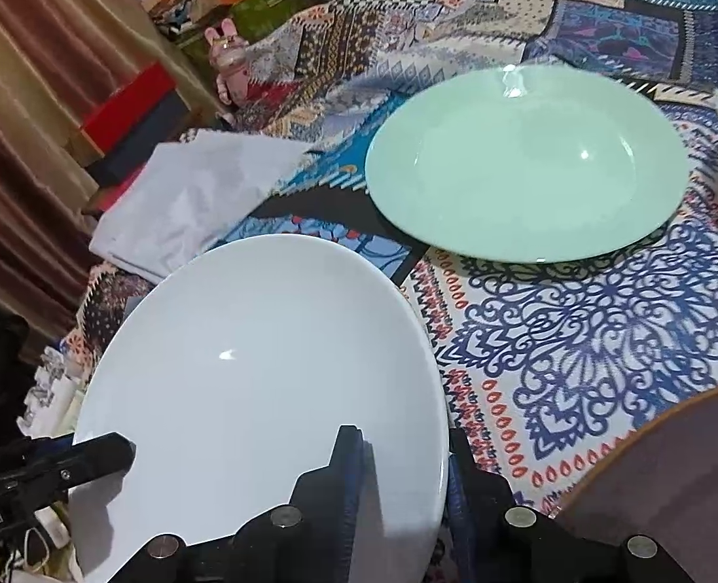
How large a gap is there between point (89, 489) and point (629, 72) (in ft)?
1.858

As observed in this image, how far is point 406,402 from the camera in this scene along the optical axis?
0.391 ft

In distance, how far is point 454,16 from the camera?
549 millimetres

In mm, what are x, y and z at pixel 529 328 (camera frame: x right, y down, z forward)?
(67, 13, 150)

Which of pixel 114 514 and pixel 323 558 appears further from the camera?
pixel 114 514

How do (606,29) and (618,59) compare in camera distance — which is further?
(606,29)

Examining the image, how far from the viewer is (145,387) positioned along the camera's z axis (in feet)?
0.605

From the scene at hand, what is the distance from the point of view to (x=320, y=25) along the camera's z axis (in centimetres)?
75.4

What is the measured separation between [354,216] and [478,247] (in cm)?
8.3

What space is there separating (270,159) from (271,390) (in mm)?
444

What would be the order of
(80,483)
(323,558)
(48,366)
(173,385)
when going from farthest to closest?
(48,366) > (173,385) > (80,483) > (323,558)

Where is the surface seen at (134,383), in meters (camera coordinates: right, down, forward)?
(-0.119, 0.044, 0.185)

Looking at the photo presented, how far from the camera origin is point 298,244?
0.172m

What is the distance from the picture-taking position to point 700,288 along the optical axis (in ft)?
0.383

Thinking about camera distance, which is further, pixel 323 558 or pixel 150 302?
pixel 150 302

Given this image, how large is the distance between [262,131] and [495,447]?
1.934ft

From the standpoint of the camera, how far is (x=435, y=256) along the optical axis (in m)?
0.191

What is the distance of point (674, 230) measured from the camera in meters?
0.141

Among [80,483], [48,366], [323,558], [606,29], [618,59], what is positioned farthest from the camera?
[48,366]

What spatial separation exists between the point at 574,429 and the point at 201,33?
5.265ft

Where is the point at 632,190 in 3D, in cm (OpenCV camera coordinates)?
(13.5, -5.6, 16.6)

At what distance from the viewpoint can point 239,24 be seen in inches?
43.96

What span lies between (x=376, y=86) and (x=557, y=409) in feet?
1.495
